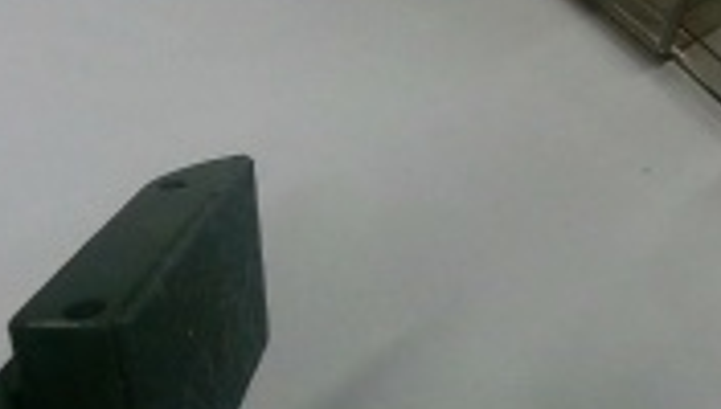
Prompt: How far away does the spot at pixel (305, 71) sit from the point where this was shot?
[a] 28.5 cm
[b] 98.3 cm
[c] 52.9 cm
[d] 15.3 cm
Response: d

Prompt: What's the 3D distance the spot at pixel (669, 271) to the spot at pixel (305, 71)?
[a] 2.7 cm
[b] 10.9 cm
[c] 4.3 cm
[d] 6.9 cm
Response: d

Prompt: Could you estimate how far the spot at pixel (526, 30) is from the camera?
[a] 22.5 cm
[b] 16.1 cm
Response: b

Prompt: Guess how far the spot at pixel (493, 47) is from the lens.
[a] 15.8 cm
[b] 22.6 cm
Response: a

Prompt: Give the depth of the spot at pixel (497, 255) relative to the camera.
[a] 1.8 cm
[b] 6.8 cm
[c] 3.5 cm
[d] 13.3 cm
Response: d

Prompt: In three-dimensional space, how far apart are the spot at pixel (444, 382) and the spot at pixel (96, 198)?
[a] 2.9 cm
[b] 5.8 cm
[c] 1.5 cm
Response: b

